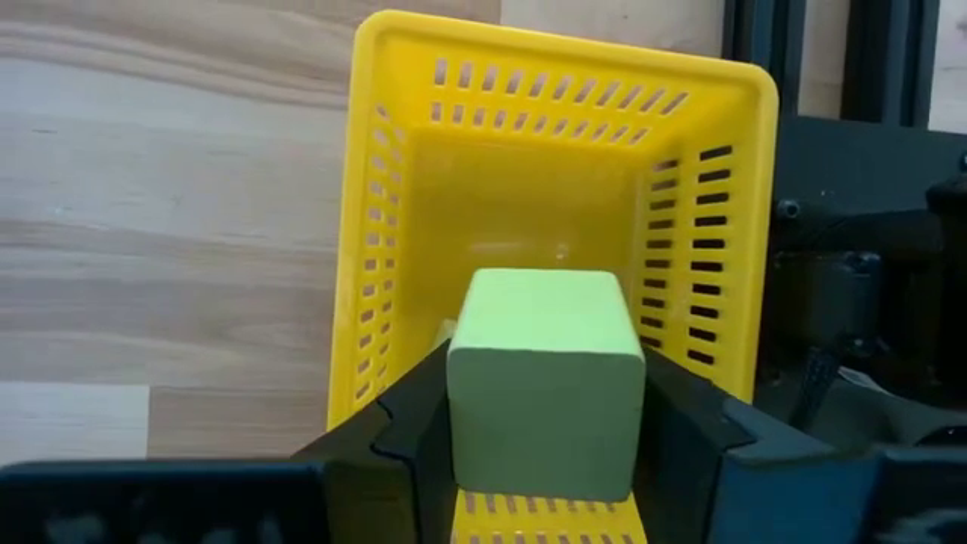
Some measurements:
How wide does the yellow-green block measure? In mm, please. 30 mm.
What's the physical length of the yellow-green block? In mm, please. 44 mm.
Find the depth of the yellow-green block. In mm, please. 75 mm.
